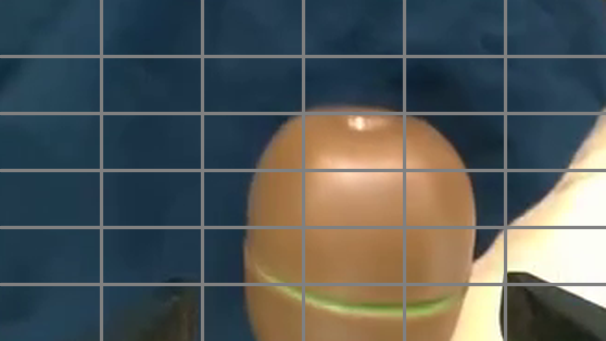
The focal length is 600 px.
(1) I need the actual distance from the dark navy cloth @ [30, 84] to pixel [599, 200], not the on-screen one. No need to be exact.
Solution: 15 centimetres
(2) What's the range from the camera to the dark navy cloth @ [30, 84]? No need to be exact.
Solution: 14 centimetres
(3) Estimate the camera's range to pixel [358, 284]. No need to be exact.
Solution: 12 centimetres
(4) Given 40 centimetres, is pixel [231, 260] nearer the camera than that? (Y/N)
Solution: Y
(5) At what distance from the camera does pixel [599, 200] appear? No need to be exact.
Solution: 16 centimetres
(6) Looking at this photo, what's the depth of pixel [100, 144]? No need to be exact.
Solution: 15 centimetres
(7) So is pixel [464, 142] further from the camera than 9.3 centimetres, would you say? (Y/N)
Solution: Y
